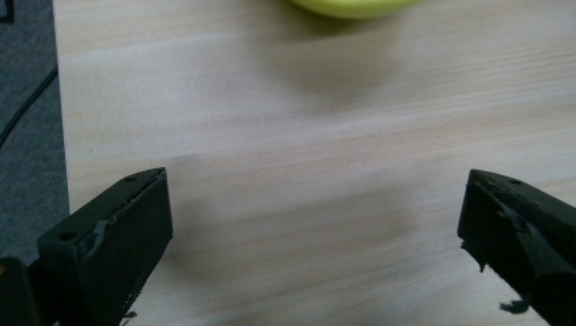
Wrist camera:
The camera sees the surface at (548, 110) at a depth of 12.3 cm.
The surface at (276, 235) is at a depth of 10.9 cm.
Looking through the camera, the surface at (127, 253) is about 6.9 cm away.
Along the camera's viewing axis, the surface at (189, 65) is 11.6 cm out.
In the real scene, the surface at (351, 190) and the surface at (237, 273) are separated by 5.2 cm, point to point.
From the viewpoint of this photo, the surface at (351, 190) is 11.3 cm away.
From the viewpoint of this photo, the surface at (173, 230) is 10.7 cm away.
